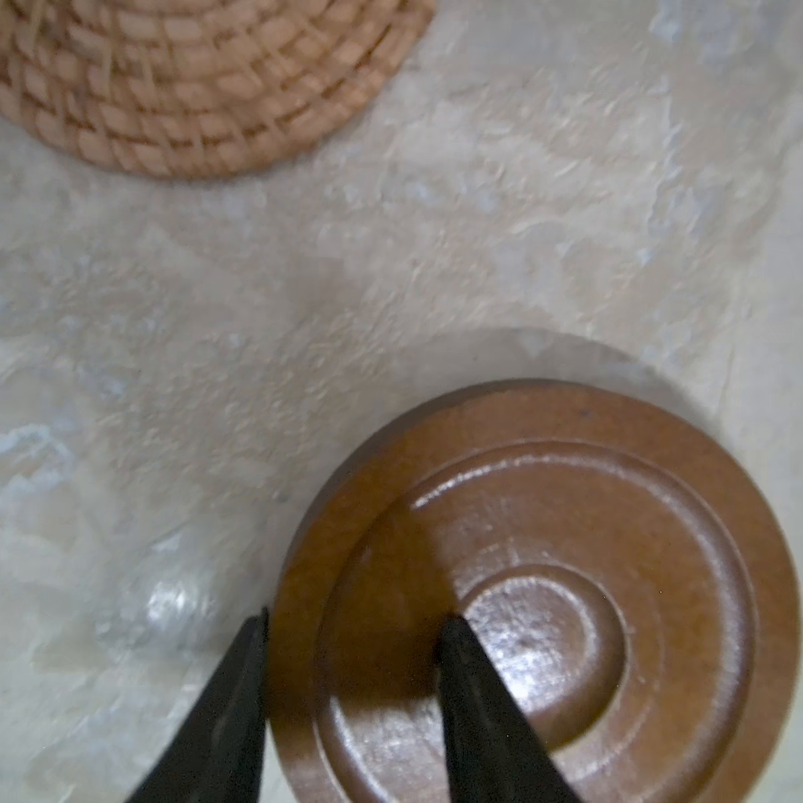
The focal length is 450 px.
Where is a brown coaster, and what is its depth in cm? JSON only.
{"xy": [609, 556], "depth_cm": 9.0}
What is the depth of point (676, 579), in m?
0.09
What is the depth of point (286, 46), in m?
0.08
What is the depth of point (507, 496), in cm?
8.8
